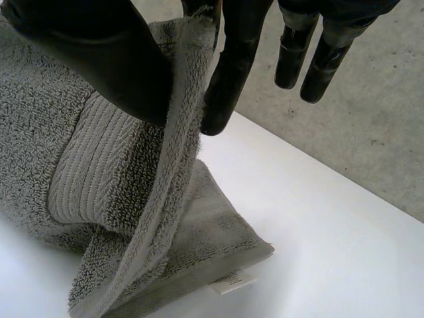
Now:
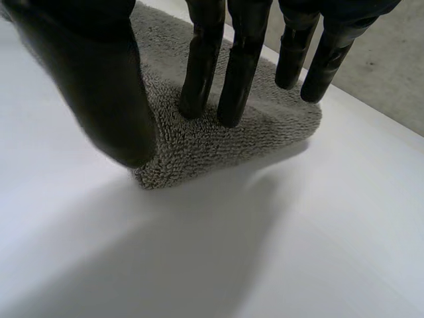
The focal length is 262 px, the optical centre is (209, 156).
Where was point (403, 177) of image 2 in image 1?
[303, 212]
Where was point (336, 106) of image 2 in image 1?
[259, 150]
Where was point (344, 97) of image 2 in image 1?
[271, 140]
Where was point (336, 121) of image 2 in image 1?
[254, 164]
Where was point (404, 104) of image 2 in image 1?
[321, 145]
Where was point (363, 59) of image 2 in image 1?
[285, 108]
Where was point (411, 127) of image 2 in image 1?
[329, 164]
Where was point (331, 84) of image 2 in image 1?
[263, 128]
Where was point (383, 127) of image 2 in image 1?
[300, 166]
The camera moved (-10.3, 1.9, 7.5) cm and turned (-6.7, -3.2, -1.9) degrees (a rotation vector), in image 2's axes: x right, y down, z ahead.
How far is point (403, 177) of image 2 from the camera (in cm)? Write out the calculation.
Match in image 1: (303, 212)
Lens distortion: small
With the camera's turn undone = (303, 212) rotated by (6.7, 3.2, 1.9) degrees = (317, 185)
Disparity in x = 317 - 403 = -86 px
Pixels from centre = 317 - 209 = 108 px
Depth = (focal length * move right - pixels from centre * move ahead) / disparity = (262 * (-10.3) - 108 * 7.5) / (-86) = (-2698.6 - 810) / (-86) = -3508.6 / (-86) = 40.8 cm
